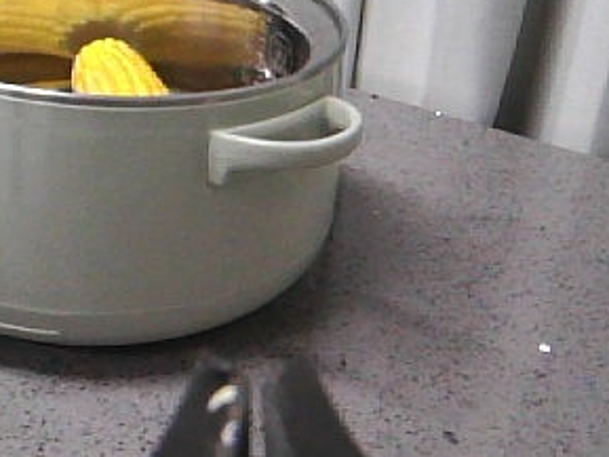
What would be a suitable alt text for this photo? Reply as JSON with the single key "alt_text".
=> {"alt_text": "A pale pot with a side handle and a yellow ear of corn inside, on a speckled grey surface, with dark gripper tips in the foreground"}
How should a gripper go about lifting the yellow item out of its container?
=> Reach in from above, close gently around its exposed end and lift it straight up so it clears the rim.
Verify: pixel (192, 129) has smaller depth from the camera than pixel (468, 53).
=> yes
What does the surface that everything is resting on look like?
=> It is a grey, slightly purplish surface covered in dark specks.
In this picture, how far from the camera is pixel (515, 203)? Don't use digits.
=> six hundred fifty-nine millimetres
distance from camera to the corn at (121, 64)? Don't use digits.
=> five hundred twenty-three millimetres
